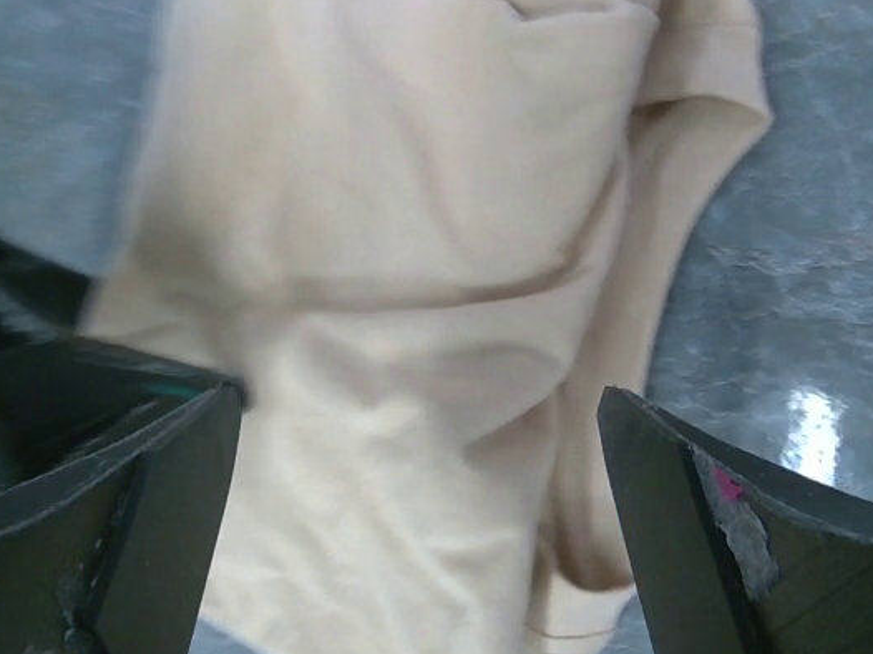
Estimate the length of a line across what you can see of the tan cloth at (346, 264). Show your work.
Actual size ≈ 19.8 cm
Edge pixels: (133, 212), (651, 340)
Size in pixels = √((651 - 133)² + (340 - 212)²) = 534 px
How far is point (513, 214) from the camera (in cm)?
20.0
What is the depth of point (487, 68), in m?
0.20
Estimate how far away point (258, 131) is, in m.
0.24
